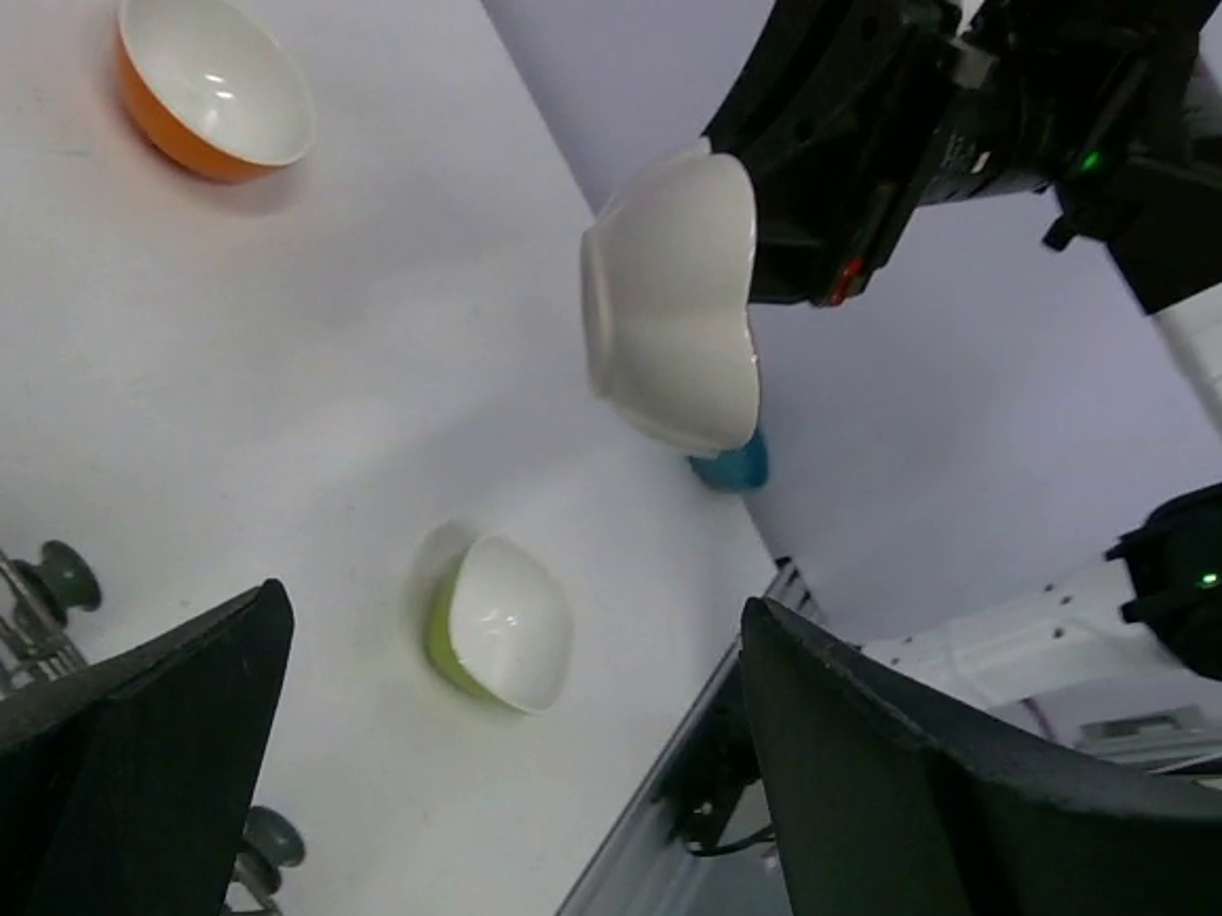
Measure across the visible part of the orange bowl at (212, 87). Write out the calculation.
Actual size ≈ 11.1 cm
Edges: (121, 91), (307, 91)
Size in pixels = 307 - 121 = 186 px
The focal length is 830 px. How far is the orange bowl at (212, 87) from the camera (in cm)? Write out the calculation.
Distance = focal length × actual size / size in pixels = 830 × 11.1 / 186 = 49.5 cm
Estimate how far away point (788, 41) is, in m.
0.269
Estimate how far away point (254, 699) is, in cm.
13.3
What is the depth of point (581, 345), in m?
0.756
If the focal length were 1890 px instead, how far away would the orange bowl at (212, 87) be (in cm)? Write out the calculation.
Distance = focal length × actual size / size in pixels = 1890 × 11.1 / 186 = 112.8 cm
